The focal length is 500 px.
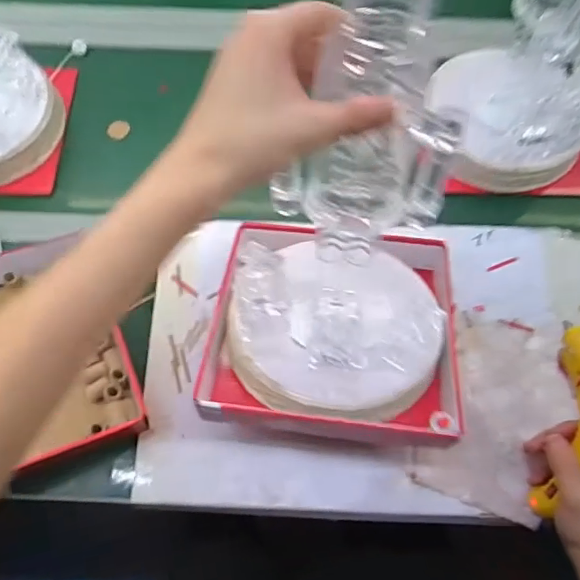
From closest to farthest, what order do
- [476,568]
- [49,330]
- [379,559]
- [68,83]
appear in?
[49,330] < [379,559] < [68,83] < [476,568]

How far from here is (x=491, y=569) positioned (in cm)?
108.8

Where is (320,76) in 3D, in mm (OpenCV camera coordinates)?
(18, -131, 340)

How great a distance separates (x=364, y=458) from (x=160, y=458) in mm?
211

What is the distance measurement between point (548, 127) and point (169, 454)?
1.839 feet

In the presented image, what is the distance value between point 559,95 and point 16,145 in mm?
646

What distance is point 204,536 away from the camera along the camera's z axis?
0.723m

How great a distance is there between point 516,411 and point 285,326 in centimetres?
27.1

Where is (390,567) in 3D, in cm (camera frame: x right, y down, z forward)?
(13.7, 38.1, 63.2)

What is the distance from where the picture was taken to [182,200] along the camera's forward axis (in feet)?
0.928

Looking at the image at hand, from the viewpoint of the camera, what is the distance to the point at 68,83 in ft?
2.490

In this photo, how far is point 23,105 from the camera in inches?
25.51

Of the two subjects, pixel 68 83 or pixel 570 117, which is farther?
pixel 68 83

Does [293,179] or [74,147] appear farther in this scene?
[74,147]

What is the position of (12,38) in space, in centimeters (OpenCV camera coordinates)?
(-35.0, -30.8, 66.5)

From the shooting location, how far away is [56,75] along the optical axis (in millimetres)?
752

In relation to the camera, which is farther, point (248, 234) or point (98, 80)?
point (98, 80)

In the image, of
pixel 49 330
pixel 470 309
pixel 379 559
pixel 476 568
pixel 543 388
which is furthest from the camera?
pixel 476 568

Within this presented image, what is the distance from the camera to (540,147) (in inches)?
24.84

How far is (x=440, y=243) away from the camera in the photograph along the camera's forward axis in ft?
1.856

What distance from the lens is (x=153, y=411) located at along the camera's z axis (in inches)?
19.78

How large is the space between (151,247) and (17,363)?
0.093 metres

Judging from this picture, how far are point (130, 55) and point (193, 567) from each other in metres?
0.787
